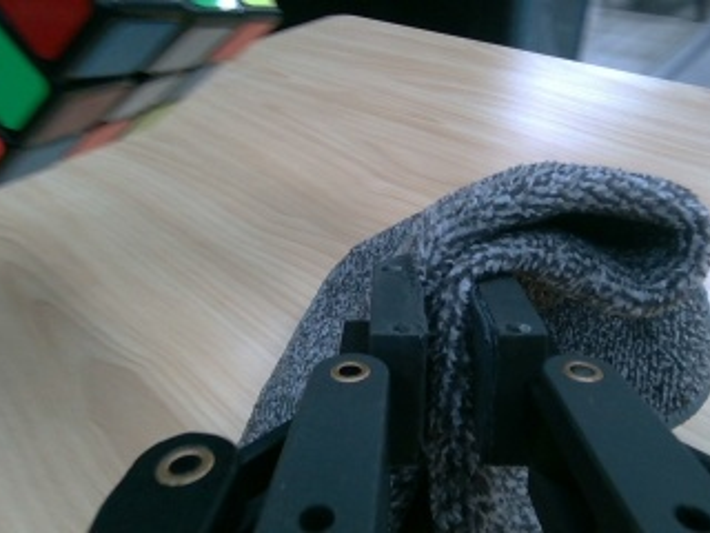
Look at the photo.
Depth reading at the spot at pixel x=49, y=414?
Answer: ~8.1 inches
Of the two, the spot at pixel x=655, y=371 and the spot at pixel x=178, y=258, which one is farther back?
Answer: the spot at pixel x=178, y=258
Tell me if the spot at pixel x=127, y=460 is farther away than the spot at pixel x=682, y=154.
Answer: no
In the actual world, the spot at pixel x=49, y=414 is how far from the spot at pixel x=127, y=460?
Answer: ~1.8 inches
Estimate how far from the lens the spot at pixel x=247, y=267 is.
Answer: ~10.3 inches
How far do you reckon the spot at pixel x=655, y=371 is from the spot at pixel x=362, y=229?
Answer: ~7.3 inches
